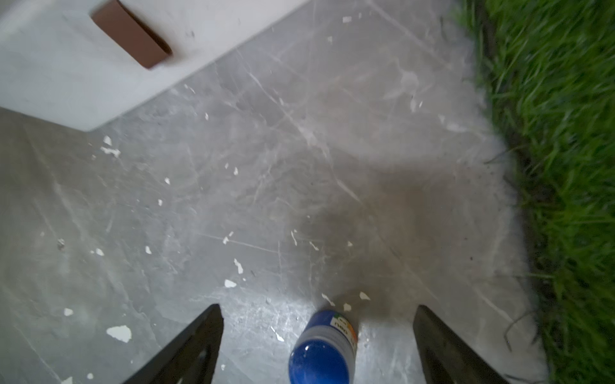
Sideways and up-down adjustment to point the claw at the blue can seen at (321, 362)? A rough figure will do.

0 cm to the right, then 3 cm down

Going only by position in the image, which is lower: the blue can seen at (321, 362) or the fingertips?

the blue can seen at (321, 362)

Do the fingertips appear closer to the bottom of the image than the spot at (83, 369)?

no

